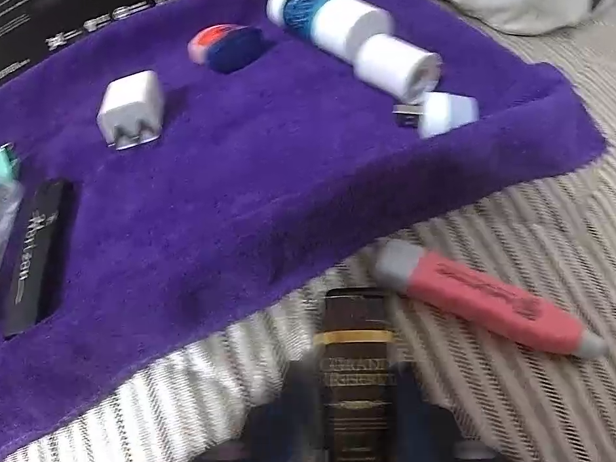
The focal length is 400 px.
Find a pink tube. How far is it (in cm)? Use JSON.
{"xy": [486, 298], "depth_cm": 12.9}
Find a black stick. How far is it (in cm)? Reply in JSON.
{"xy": [35, 259], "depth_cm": 13.0}
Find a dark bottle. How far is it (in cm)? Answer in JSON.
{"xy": [358, 406], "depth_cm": 11.4}
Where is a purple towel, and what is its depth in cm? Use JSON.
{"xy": [237, 183], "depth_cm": 16.2}
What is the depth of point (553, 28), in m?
0.242
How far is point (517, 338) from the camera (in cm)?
12.8
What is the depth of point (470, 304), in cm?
12.8
